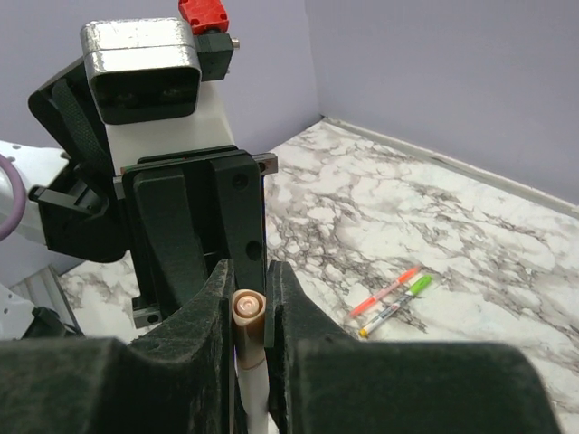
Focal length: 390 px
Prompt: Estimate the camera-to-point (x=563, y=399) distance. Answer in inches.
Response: 17.5 in

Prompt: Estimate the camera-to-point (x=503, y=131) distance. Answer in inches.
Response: 27.6 in

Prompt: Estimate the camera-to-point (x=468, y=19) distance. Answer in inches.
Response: 25.1 in

